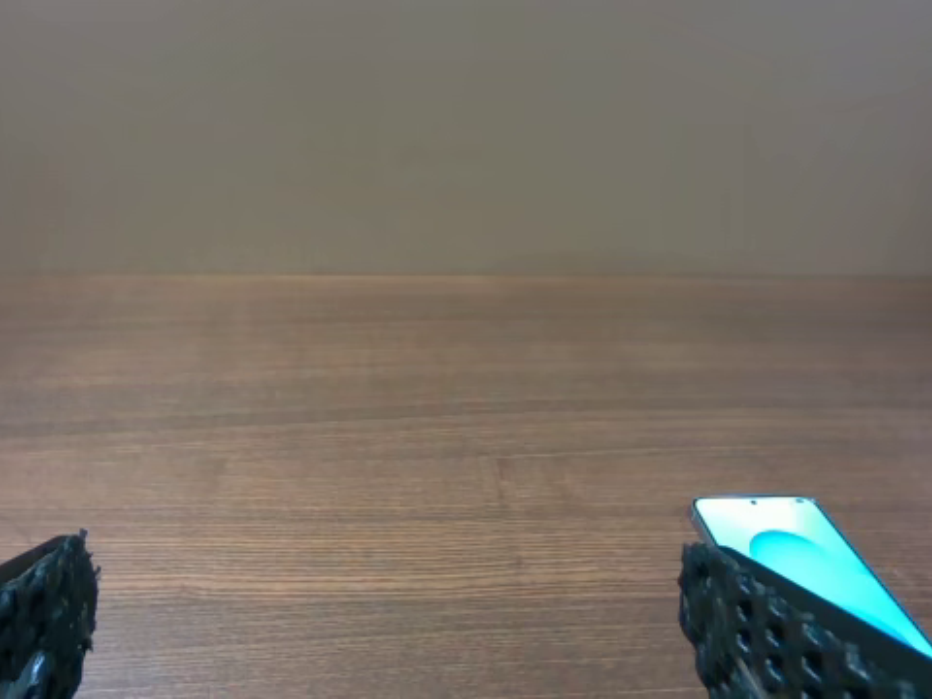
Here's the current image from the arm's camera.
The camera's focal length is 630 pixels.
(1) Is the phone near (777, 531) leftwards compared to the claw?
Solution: No.
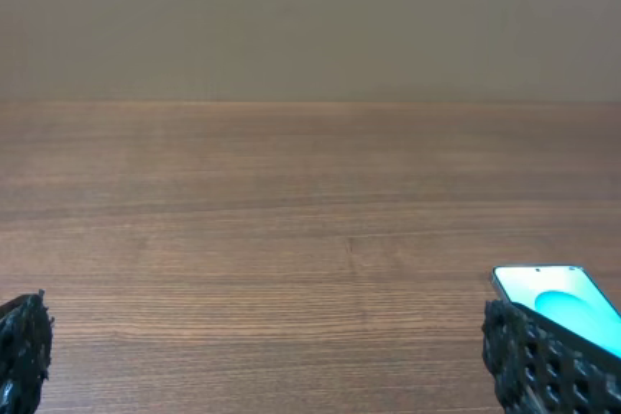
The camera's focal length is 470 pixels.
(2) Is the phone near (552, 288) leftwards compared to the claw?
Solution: No.
